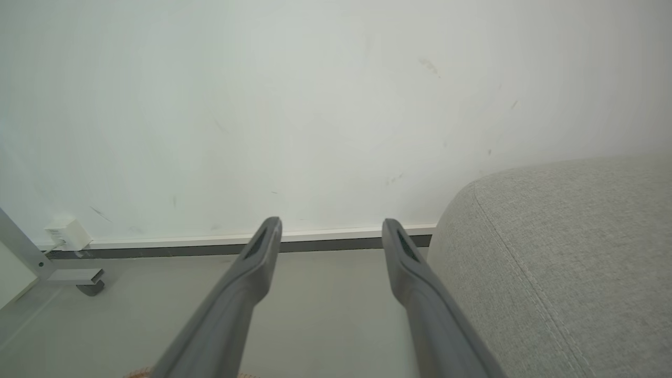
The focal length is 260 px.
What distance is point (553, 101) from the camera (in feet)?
1.509

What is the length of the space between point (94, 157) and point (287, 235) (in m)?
0.523

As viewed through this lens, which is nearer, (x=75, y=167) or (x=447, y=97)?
(x=447, y=97)

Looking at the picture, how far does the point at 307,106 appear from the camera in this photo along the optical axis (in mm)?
509

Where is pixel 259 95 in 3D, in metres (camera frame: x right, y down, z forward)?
(-0.152, -0.226, 0.505)

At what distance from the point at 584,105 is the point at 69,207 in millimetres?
1300

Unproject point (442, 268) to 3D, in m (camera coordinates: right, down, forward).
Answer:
(0.132, 0.073, 0.314)

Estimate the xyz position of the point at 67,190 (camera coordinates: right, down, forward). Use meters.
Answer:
(-0.757, -0.052, 0.688)

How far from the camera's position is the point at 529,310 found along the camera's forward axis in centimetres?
18.3

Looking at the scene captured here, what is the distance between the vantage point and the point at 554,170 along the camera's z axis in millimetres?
277

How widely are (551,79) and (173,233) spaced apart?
3.169 ft

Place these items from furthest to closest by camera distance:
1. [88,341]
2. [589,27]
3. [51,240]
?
[51,240], [88,341], [589,27]

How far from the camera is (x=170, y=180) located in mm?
638

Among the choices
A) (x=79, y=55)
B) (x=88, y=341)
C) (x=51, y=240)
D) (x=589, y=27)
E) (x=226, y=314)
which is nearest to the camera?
(x=226, y=314)

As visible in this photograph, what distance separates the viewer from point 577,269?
0.179 m

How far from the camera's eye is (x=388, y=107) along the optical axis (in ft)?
1.627

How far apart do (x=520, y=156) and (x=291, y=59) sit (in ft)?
1.640

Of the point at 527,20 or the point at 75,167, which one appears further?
the point at 75,167

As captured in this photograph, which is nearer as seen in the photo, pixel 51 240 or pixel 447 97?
pixel 447 97

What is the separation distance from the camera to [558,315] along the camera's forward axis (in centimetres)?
16.7

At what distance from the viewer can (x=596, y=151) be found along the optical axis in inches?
19.77

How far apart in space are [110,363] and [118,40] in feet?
2.187

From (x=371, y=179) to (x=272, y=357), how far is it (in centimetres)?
42.5
